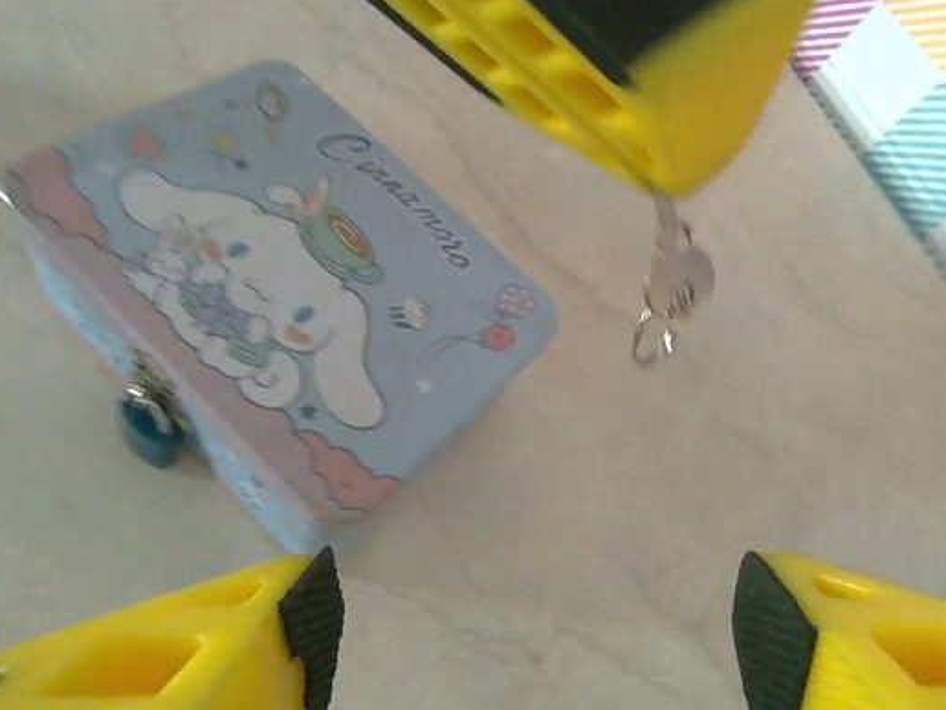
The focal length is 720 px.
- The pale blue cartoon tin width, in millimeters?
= 174
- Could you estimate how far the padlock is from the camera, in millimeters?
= 261
